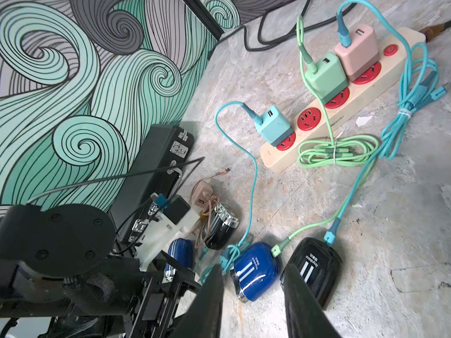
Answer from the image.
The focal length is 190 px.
direction to move the loose pink charger at pixel column 200, row 198 to reach the power strip at pixel column 391, row 70, left or right: right
For the loose pink charger at pixel column 200, row 198 versus the power strip at pixel column 391, row 70 in the camera frame, the vertical direction is down.
the power strip at pixel column 391, row 70 is the destination; in depth from the camera, the loose pink charger at pixel column 200, row 198 goes closer
